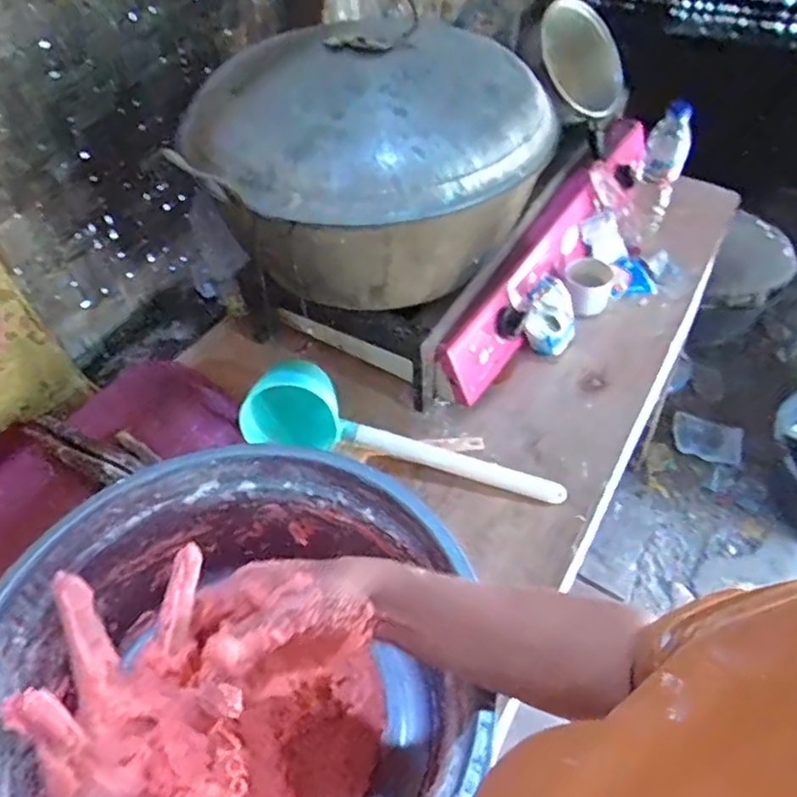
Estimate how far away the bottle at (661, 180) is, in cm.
99.5
